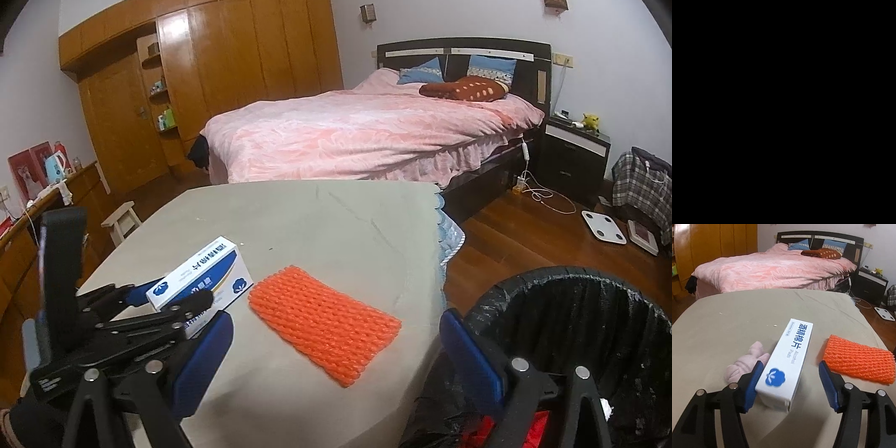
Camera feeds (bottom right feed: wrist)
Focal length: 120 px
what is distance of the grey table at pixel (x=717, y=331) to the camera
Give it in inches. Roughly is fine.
Roughly 9 inches.
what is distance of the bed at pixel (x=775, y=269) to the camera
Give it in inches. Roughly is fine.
Roughly 23 inches.
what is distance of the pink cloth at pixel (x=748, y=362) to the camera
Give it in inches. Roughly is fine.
Roughly 5 inches.
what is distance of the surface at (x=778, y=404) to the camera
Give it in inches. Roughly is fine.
Roughly 4 inches.
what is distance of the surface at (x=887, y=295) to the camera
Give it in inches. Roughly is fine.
Roughly 52 inches.
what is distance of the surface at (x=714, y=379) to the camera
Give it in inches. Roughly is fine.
Roughly 6 inches.
